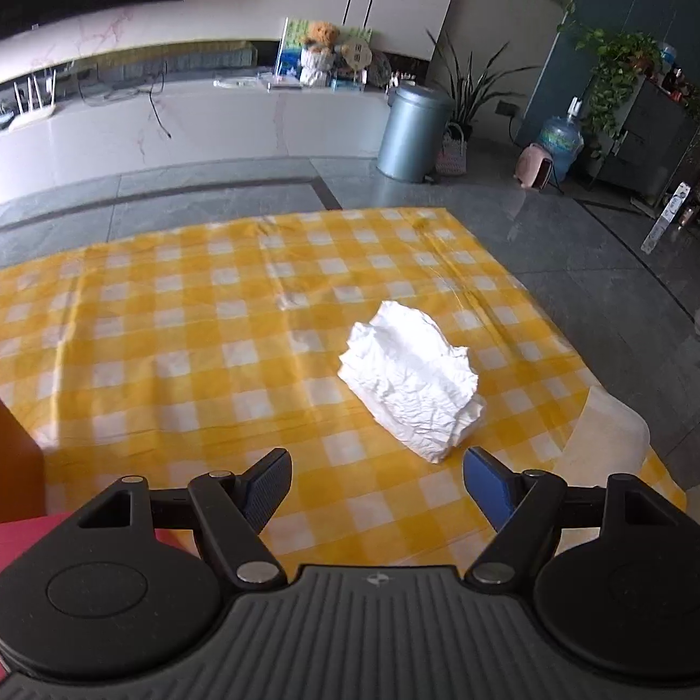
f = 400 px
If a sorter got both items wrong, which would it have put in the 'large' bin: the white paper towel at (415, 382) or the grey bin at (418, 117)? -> The white paper towel.
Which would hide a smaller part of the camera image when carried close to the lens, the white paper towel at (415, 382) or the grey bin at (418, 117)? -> The white paper towel.
